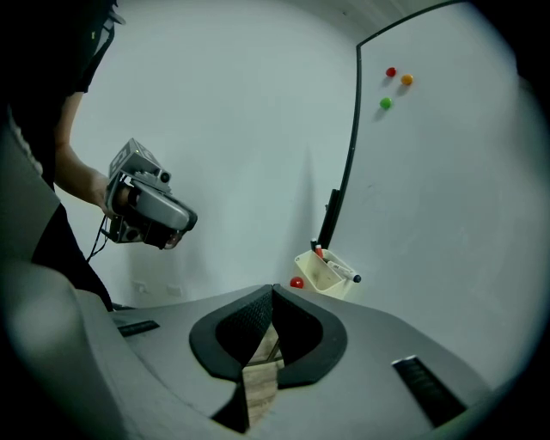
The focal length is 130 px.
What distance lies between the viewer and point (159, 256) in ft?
1.953

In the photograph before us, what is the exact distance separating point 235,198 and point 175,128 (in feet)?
1.573

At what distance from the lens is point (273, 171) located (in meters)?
0.692

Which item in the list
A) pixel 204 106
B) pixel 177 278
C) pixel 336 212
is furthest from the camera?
pixel 177 278

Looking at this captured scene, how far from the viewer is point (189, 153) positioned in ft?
1.747

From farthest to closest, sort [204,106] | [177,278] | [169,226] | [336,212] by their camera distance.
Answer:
[177,278]
[204,106]
[336,212]
[169,226]

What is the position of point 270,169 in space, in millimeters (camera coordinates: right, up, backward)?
(-28, 266, -683)

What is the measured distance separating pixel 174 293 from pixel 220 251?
0.473 metres

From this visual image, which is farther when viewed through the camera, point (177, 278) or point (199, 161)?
point (177, 278)

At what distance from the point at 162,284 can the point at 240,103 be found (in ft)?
3.804

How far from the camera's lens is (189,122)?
0.485m

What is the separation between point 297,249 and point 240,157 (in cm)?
68.6

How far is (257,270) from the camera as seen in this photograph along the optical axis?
0.832 meters

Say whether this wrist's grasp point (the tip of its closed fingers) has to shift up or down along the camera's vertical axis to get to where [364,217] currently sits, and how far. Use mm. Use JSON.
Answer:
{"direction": "up", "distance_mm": 54}

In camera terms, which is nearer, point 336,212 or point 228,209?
point 336,212

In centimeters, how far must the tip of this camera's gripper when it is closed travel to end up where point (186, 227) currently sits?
10.5

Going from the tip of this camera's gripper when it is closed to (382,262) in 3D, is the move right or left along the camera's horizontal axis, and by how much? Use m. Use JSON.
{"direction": "right", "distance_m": 0.210}

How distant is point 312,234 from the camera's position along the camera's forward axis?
2.947ft

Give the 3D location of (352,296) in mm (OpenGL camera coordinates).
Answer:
(173, -174, -241)

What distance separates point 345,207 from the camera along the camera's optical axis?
30.3 cm

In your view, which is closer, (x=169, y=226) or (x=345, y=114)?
(x=169, y=226)

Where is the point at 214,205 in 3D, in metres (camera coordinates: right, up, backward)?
(-0.318, 0.066, -0.642)

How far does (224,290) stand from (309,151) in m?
1.052

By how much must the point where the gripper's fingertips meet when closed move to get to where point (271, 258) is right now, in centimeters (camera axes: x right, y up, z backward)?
(-2.1, -21.1, -73.5)

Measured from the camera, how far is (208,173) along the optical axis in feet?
1.933

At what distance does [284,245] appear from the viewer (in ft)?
2.773

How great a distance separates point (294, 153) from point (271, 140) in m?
0.147
